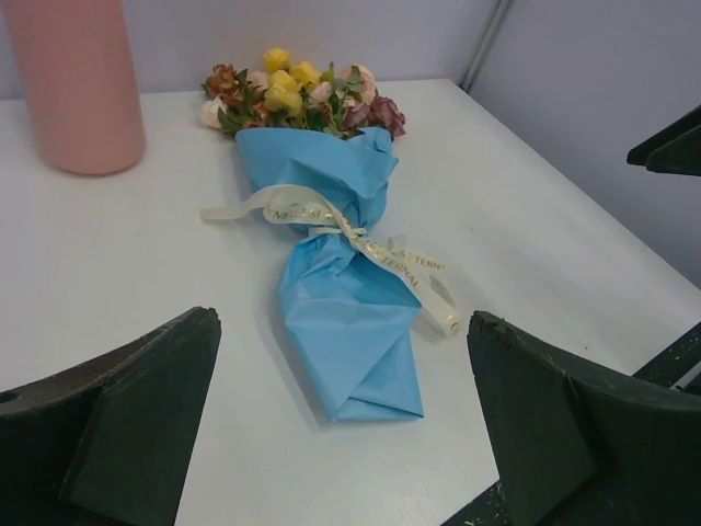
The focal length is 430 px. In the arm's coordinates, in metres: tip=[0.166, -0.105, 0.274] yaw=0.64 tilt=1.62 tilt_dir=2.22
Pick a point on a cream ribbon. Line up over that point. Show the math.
Cream ribbon: at (286, 203)
Spot straight below the gripper: (266, 509)
Gap right in the picture ≈ -0.020 m, ignoring height (the point only appears right of the landing spot because of the viewpoint)
Gap up in the picture ≈ 0.291 m
Picture right, in the arm's axes = (cos(yaw), sin(yaw)) = (cos(0.64), sin(0.64)) = (0.802, 0.597)
Picture up, in the arm's axes = (-sin(yaw), cos(yaw)) = (-0.597, 0.802)
Move = gap right × picture right + gap up × picture up = -0.020 × (0.802, 0.597) + 0.291 × (-0.597, 0.802) = (-0.190, 0.221) m
Goal = tip + move = (0.166, -0.105) + (-0.190, 0.221) = (-0.024, 0.116) m
Distance to move = √((-0.190)² + 0.221²) = 0.291 m
Lined up before the move (within 0.02 m)? 0.291 ≥ 0.02, so no
